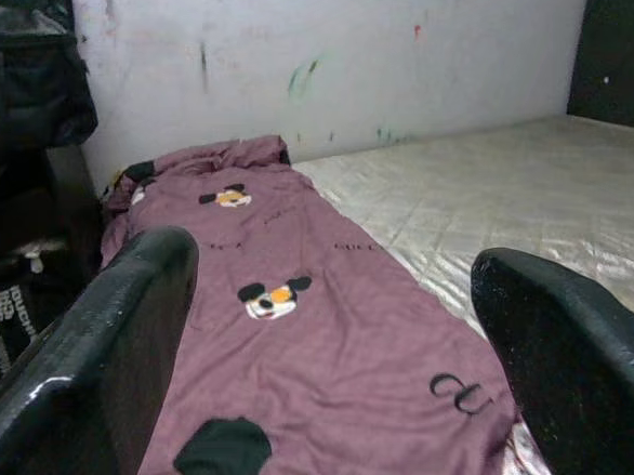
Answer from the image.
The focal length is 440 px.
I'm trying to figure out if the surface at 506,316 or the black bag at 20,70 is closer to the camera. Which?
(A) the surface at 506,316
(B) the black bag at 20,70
A
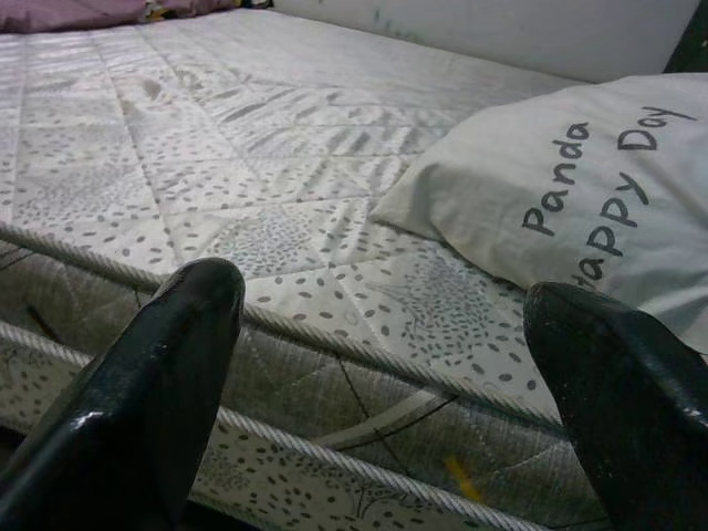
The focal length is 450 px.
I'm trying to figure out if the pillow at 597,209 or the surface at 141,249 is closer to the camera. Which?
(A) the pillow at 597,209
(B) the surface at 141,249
A
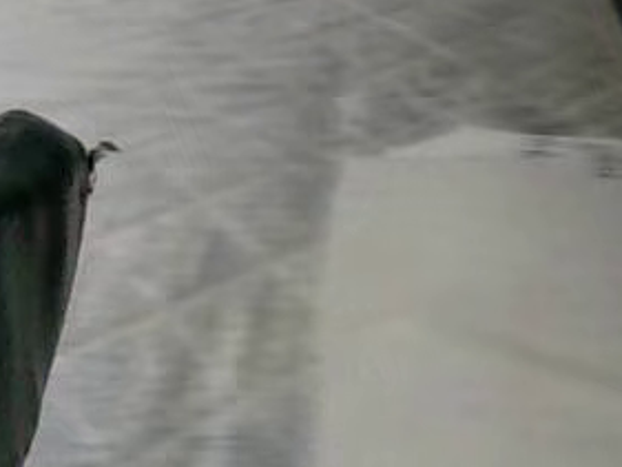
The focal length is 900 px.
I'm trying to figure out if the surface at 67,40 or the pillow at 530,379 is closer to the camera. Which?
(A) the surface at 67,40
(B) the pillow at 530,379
B
